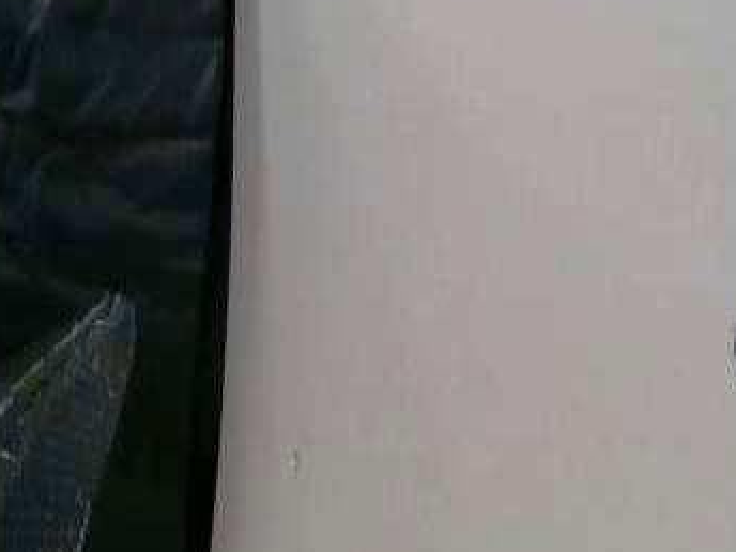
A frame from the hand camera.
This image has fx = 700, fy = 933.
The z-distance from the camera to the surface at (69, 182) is 36 cm.
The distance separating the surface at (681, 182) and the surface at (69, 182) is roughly 34 cm.
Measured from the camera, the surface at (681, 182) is 41 cm away.
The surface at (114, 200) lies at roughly 36 cm from the camera.
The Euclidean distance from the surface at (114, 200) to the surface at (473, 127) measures 20 cm.
